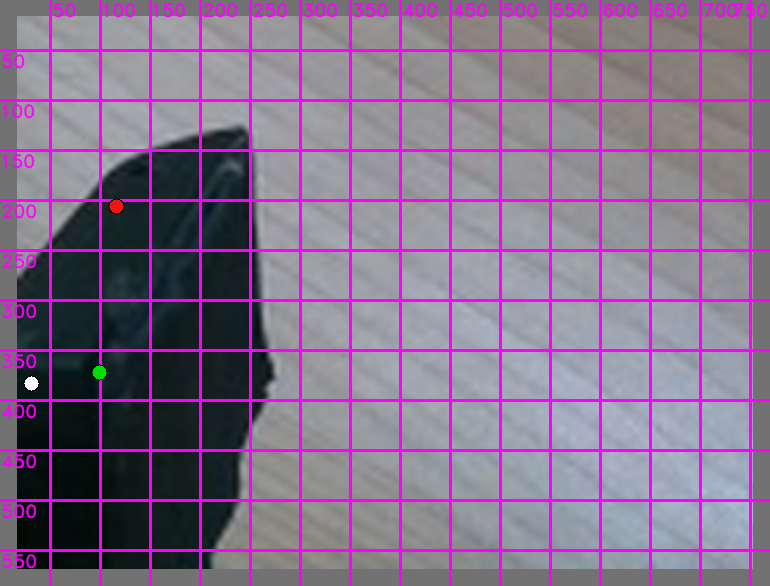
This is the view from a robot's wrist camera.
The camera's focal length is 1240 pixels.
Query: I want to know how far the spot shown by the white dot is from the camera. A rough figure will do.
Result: 0.07 meters
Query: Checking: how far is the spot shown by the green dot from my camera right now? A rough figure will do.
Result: 0.07 meters
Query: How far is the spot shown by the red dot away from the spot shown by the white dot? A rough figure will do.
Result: 0.02 meters
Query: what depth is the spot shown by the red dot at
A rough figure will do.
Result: 0.09 meters
